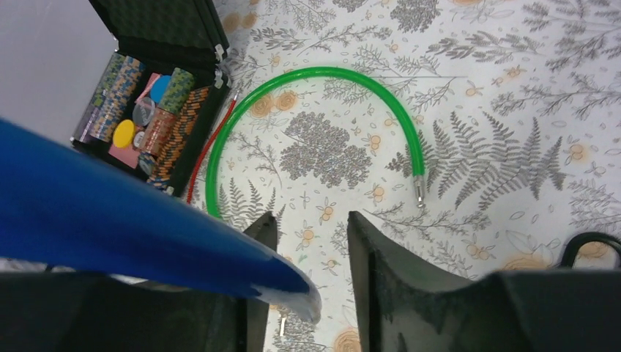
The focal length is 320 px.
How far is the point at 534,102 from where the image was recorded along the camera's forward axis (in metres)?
0.298

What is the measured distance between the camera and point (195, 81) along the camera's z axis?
0.475m

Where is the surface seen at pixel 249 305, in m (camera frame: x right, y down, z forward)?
(-0.017, 0.034, 0.086)

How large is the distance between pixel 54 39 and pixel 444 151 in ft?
2.389

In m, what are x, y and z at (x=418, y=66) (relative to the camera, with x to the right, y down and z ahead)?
(0.119, -0.128, 0.358)

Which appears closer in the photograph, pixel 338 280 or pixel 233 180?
pixel 338 280

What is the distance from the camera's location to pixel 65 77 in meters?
0.631

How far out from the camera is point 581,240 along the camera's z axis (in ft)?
0.818

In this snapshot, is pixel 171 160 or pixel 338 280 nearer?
pixel 338 280

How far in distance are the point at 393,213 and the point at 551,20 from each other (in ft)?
0.805

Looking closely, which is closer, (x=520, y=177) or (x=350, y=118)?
(x=520, y=177)

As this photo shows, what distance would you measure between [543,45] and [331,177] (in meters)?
0.251

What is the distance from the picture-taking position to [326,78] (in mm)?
409

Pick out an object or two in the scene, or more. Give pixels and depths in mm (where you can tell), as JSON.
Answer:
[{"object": "case", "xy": [168, 29], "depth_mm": 485}, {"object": "blue cable", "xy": [110, 220]}]

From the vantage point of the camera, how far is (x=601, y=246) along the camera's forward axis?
251mm

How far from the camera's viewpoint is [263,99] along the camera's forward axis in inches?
17.61

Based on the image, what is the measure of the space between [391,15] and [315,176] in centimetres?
22.1

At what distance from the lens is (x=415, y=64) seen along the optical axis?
1.183 ft
